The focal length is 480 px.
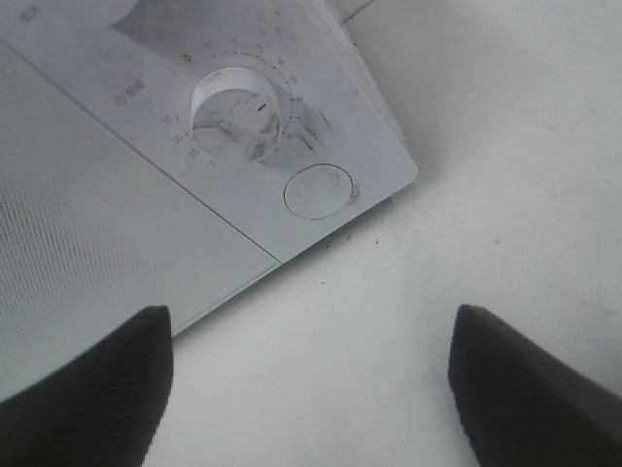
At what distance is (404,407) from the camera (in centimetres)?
20.7

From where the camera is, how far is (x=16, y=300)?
0.861 feet

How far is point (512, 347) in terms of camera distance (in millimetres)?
95

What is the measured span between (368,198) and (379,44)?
7.54 inches

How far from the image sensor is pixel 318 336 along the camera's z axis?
258 millimetres

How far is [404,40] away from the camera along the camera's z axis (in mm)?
376

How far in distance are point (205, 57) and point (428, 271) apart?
0.142 metres

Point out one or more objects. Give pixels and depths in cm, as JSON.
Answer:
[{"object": "round button", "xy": [318, 190], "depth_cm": 24.7}]

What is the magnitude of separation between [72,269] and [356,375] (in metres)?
0.156

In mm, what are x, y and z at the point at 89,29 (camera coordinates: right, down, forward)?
(-80, -67, 178)

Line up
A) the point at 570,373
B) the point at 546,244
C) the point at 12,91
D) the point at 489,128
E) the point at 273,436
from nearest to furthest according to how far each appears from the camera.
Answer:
the point at 570,373
the point at 12,91
the point at 546,244
the point at 273,436
the point at 489,128

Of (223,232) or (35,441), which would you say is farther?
(223,232)

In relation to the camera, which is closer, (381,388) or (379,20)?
(381,388)

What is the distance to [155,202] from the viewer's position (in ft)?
0.772

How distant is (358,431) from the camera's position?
0.214m

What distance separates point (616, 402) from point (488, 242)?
15.6 centimetres

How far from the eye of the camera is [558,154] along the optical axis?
0.233 metres

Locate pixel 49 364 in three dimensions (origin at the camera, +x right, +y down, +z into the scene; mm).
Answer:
(-160, 92, 299)
